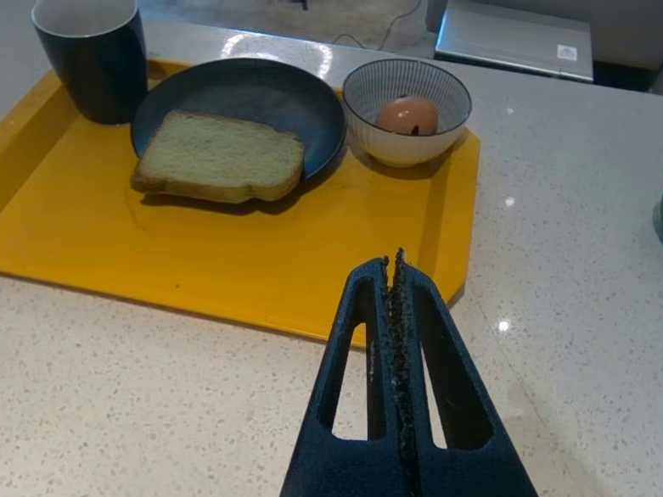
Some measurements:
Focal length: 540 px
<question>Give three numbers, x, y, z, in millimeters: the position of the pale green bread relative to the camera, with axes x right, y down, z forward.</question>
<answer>(-94, -130, 465)</answer>
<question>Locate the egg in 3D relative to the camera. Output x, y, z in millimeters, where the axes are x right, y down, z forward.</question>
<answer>(69, -181, 494)</answer>
